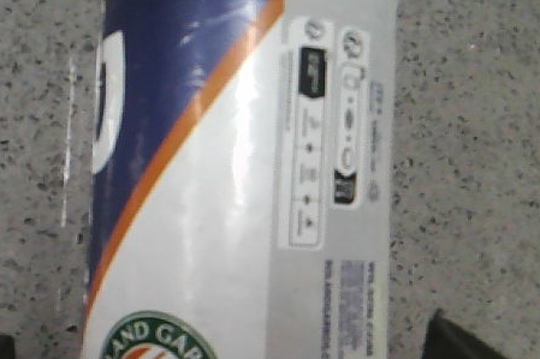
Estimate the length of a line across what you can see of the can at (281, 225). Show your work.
Actual size ≈ 5.8 cm
Opposite edges: (91, 220), (387, 228)
Apparent size = √((387 - 91)² + (228 - 220)²) = 296 px
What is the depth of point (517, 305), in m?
0.211
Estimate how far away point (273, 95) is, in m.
0.104
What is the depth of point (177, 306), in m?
0.102
